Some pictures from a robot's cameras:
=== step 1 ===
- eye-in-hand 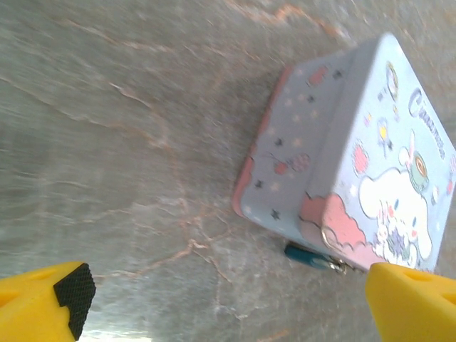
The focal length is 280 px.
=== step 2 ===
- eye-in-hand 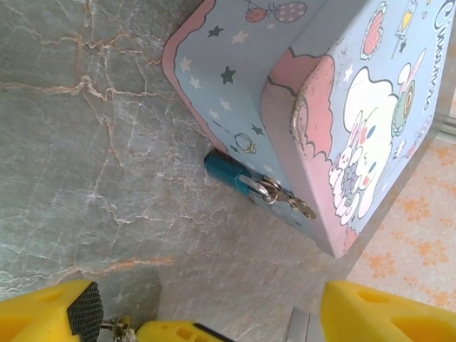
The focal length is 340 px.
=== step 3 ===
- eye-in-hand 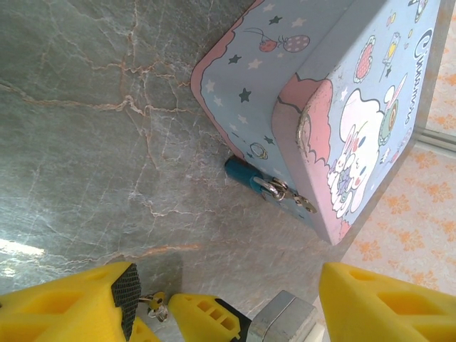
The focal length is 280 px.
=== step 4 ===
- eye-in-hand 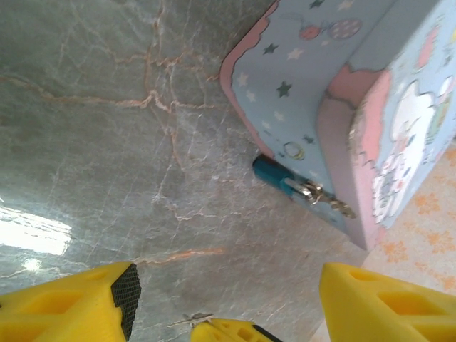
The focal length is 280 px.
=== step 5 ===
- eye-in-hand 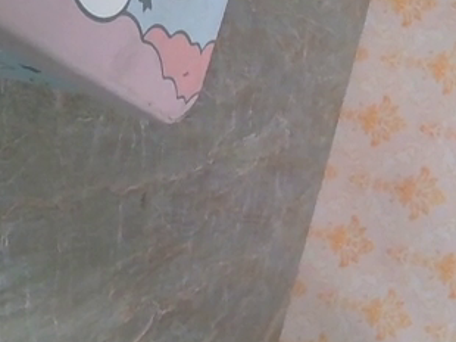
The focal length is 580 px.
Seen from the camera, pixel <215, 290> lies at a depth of 41.6 centimetres.
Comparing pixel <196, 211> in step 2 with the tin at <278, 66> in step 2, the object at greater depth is pixel <196, 211> in step 2.
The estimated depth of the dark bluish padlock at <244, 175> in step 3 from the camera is 19.4 centimetres.
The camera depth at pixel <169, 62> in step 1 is 16.1 centimetres.
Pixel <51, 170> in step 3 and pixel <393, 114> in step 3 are 20.3 centimetres apart.
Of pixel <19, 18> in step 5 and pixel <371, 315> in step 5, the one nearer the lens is pixel <19, 18> in step 5.
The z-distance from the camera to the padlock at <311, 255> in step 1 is 21.1 centimetres.
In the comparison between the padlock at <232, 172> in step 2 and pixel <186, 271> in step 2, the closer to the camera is the padlock at <232, 172> in step 2.
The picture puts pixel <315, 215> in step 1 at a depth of 13.6 centimetres.
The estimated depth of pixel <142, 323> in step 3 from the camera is 20.0 centimetres.
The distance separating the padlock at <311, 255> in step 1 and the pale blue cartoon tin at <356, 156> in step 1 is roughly 9.7 centimetres.
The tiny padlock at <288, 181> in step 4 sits 17.4 centimetres from the camera.
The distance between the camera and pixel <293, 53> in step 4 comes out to 11.6 centimetres.
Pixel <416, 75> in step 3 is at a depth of 18.4 centimetres.
